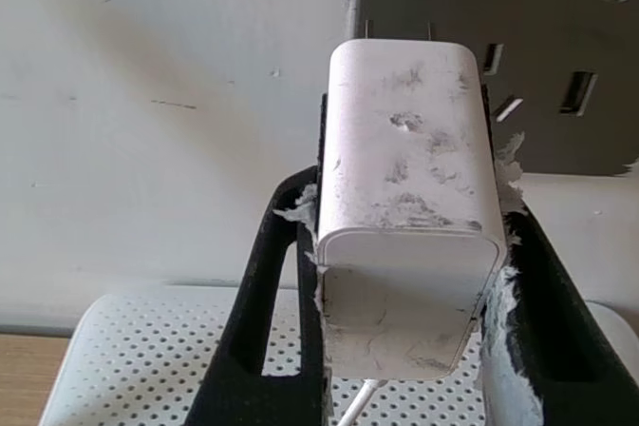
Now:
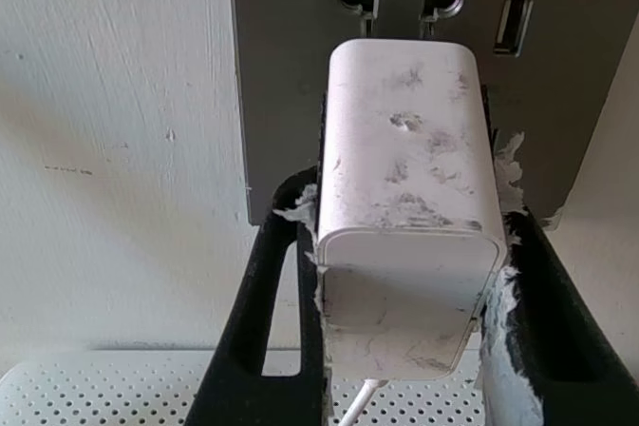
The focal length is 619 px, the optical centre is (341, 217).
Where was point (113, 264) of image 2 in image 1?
[204, 200]
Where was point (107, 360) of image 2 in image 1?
[190, 294]
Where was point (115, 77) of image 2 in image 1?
[232, 13]
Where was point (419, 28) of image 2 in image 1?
out of view
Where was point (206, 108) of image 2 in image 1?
[314, 47]
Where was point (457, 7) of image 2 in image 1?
out of view
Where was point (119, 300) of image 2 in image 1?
[205, 236]
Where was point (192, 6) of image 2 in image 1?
out of view
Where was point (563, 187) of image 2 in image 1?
out of view
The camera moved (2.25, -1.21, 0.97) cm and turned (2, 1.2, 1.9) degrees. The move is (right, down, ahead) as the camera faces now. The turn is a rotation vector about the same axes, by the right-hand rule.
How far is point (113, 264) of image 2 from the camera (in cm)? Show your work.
In image 1: (204, 200)
Lens distortion: small
Without the rotation = (204, 200) rotated by (-2, -1.2, -1.9) degrees = (190, 226)
Shift in x = 190 - 113 = 77 px
Pixels from centre = 190 - 341 = -151 px
Depth = (focal length × move right - pixels from centre × move ahead) / shift = (619 × 2.25 - (-151) × 0.97) / 77 = (1392.75 - (-146.47)) / 77 = 1539.22 / 77 = 20.0 cm
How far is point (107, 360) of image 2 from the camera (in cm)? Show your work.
In image 1: (190, 294)
Lens distortion: small
Without the rotation = (190, 294) rotated by (-2, -1.2, -1.9) degrees = (178, 322)
Shift in x = 178 - 107 = 71 px
Pixels from centre = 178 - 341 = -163 px
Depth = (focal length × move right - pixels from centre × move ahead) / shift = (619 × 2.25 - (-163) × 0.97) / 71 = (1392.75 - (-158.11)) / 71 = 1550.86 / 71 = 21.8 cm
